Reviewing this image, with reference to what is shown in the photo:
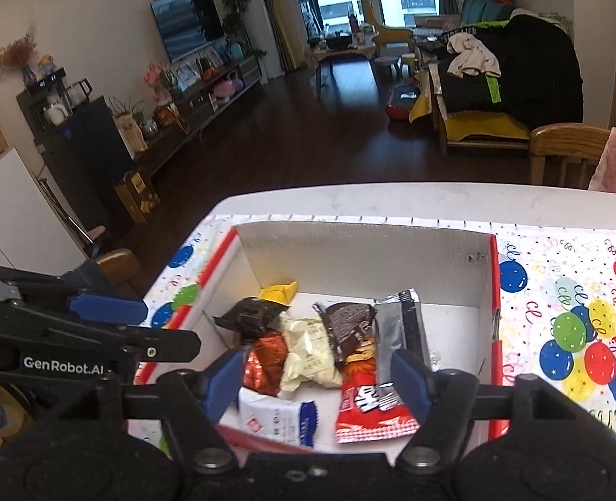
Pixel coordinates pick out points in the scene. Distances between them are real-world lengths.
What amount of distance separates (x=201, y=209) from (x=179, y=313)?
1.933m

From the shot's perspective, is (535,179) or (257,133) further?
(257,133)

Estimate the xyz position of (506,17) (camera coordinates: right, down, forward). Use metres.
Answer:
(1.447, -1.770, 1.897)

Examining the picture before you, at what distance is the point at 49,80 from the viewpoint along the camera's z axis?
1.660 meters

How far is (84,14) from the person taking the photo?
1.870 m

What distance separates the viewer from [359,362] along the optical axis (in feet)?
1.018

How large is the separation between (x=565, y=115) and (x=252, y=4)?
152.69 inches

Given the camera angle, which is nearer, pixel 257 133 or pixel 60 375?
pixel 60 375

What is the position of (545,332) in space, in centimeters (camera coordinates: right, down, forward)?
(25.5, 8.5, 31.1)

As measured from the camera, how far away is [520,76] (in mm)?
1365

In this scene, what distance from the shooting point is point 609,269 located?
33.5 centimetres

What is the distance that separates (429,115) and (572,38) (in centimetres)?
104.5

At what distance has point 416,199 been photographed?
0.529 m

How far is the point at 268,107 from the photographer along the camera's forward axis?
3.389 meters

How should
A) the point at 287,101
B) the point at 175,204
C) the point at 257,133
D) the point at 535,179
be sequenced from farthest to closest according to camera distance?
1. the point at 287,101
2. the point at 257,133
3. the point at 175,204
4. the point at 535,179

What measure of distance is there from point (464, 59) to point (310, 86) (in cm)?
245.3

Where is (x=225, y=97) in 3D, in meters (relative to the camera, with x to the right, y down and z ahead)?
(-0.862, -1.603, 3.389)

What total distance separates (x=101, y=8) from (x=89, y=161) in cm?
146.5

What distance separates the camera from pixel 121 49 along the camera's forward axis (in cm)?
232.8

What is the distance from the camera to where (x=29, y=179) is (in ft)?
4.803

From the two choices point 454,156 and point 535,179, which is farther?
point 454,156

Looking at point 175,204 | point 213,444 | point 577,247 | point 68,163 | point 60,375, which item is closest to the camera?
point 213,444

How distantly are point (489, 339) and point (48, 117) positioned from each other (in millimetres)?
2448
